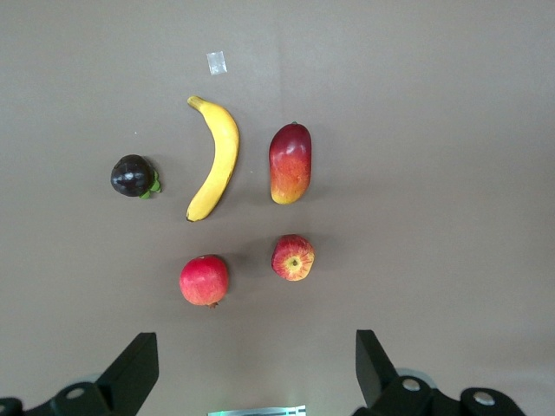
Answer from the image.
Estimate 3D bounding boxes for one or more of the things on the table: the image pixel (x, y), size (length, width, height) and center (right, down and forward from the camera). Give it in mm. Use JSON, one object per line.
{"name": "yellow banana", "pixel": [224, 129], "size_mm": [181, 74, 35], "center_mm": [-98, -71, 516]}
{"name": "red apple", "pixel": [203, 280], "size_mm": [73, 69, 67], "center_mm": [-115, 111, 549]}
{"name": "red apple", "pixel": [293, 256], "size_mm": [66, 63, 60], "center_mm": [23, 72, 545]}

